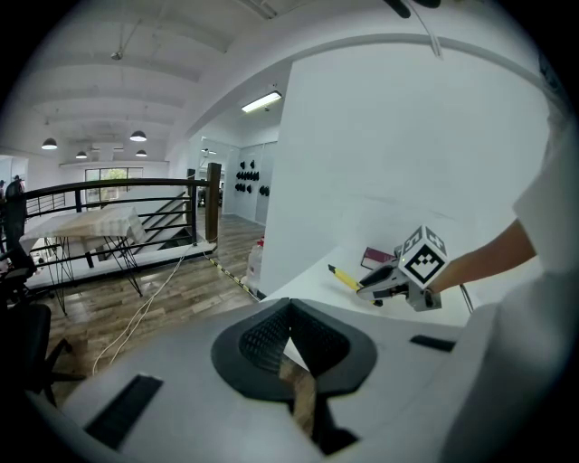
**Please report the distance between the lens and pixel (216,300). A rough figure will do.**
Approximately 111 centimeters

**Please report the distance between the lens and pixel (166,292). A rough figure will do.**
Approximately 100 centimeters

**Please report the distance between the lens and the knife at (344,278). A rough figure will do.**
Approximately 30 centimeters

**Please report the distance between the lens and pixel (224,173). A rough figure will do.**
Approximately 427 centimeters

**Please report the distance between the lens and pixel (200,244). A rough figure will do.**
Approximately 187 centimeters

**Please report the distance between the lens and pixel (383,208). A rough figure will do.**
Approximately 58 centimeters

